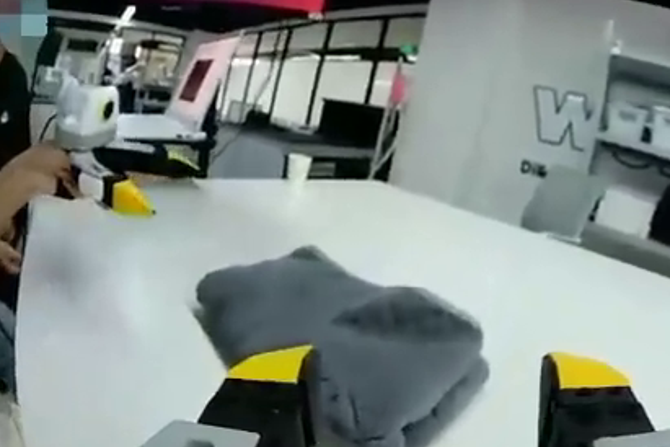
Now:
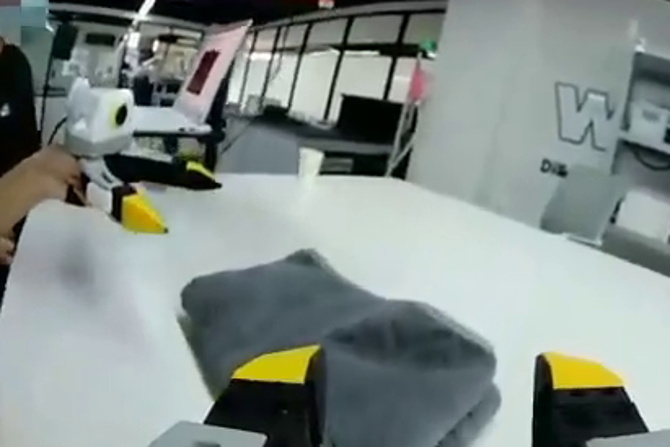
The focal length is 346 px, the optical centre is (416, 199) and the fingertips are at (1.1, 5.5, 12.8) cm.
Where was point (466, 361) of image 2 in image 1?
[456, 335]
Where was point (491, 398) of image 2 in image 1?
[480, 369]
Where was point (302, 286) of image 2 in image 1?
[306, 278]
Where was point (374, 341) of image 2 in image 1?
[374, 320]
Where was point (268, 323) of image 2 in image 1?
[277, 310]
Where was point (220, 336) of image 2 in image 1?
[235, 322]
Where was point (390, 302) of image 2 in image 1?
[387, 289]
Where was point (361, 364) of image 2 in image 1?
[364, 339]
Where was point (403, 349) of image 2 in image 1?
[401, 326]
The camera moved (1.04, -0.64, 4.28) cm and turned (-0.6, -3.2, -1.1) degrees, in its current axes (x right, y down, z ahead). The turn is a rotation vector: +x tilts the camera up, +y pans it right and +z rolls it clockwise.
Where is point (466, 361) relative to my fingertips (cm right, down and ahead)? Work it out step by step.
Match in image 1: (456, 335)
Lens distortion: too large to triangulate
Estimated depth: about 24.5 cm
Right of the camera: about 3.9 cm
Down from the camera: about 12.5 cm
Offset = (right, down, depth) - fingertips = (3.9, 12.5, 24.5) - (1.1, 5.5, 12.8) = (2.8, 7.0, 11.7) cm
If I closed now, would that point be between the fingertips? no
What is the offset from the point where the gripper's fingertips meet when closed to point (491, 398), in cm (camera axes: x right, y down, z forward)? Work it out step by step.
Match in image 1: (480, 369)
Lens distortion: too large to triangulate
Estimated depth: about 23.2 cm
Right of the camera: about 5.8 cm
Down from the camera: about 15.5 cm
Offset = (right, down, depth) - fingertips = (5.8, 15.5, 23.2) - (1.1, 5.5, 12.8) = (4.7, 10.0, 10.4) cm
If I closed now, would that point be between the fingertips? no
